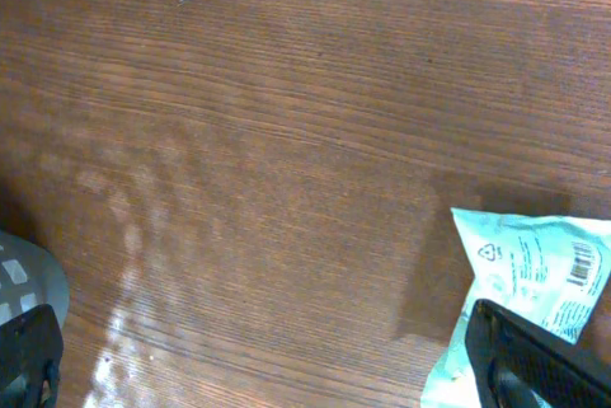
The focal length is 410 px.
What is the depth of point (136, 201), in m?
0.298
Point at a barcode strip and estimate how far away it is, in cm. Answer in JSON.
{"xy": [583, 251], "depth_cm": 20.9}
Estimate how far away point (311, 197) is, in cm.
27.0
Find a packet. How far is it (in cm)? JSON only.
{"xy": [543, 259], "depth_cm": 20.7}
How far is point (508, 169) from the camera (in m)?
0.244
